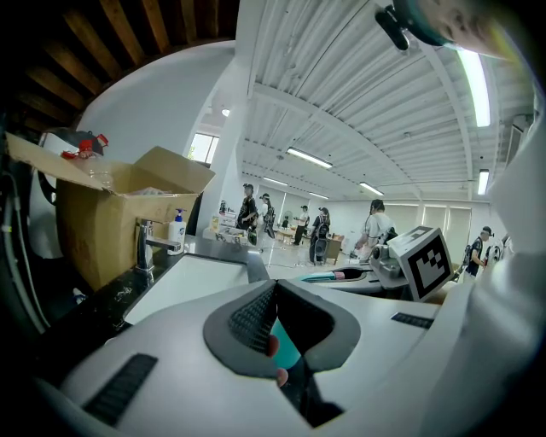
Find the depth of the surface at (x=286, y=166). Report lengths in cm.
394.0 centimetres
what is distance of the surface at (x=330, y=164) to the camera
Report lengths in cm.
272.5 centimetres
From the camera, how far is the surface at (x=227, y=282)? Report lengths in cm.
45.9 centimetres
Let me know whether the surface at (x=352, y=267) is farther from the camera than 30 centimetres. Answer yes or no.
no
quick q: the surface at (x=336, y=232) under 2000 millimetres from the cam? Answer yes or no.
no
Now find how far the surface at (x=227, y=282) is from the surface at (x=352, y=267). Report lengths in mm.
452 millimetres
